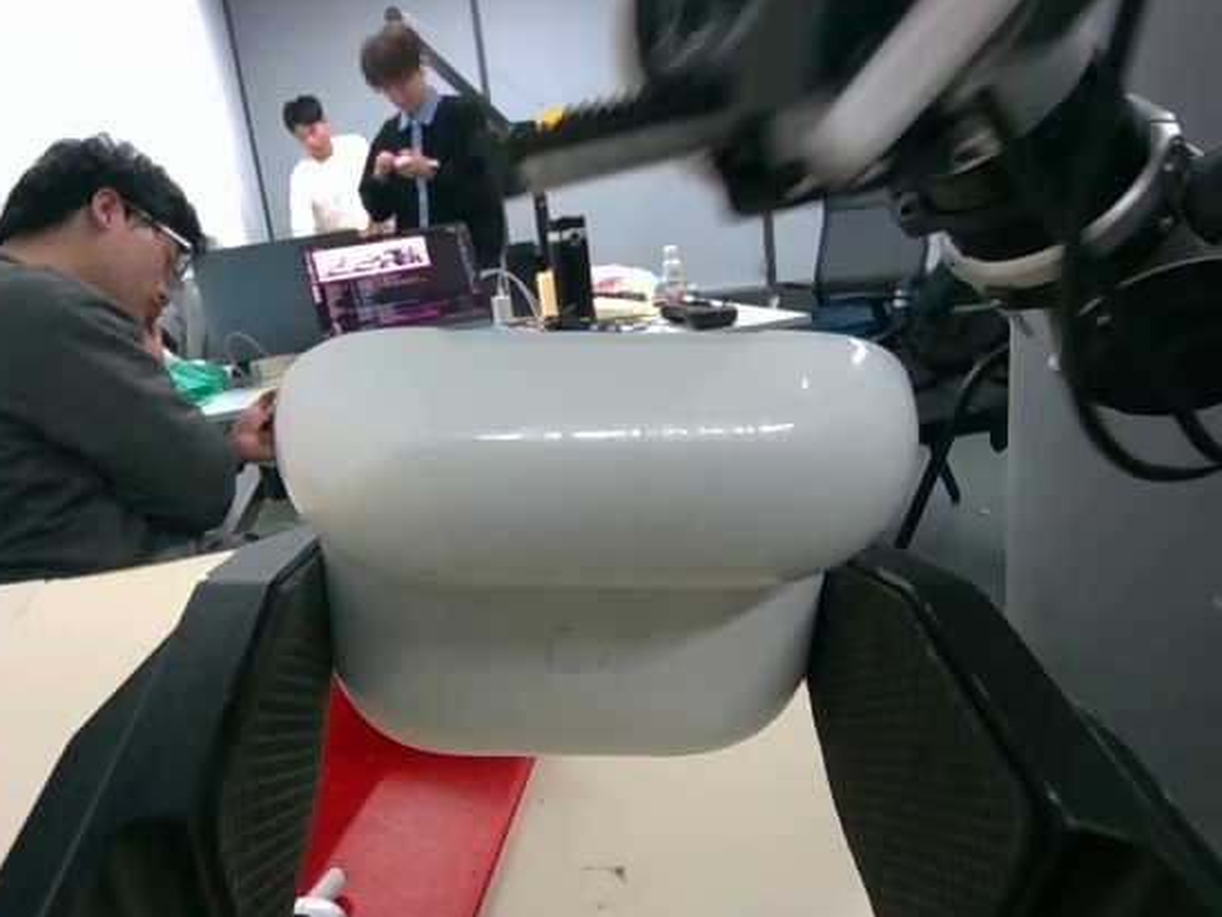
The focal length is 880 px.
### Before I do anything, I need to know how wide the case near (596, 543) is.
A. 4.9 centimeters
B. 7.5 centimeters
A.

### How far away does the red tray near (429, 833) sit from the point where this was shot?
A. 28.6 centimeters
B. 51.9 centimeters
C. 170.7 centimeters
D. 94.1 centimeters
A.

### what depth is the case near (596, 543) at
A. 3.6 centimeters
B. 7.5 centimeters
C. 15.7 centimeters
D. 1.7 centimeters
B.

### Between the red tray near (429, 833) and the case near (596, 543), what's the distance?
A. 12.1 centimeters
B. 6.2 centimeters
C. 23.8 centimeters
C.

